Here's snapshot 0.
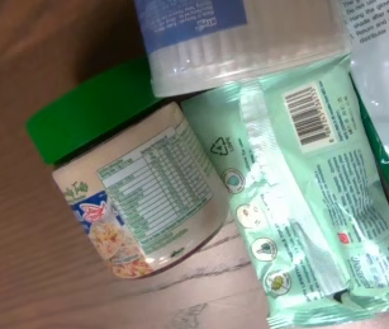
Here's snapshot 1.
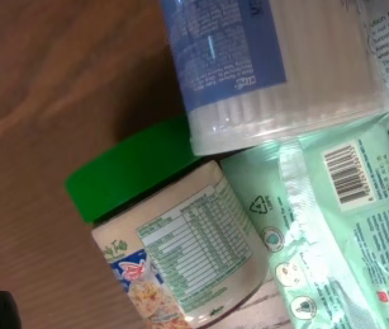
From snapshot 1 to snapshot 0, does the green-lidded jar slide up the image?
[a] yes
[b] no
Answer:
a
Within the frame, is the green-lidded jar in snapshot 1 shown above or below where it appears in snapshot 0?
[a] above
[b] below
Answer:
b
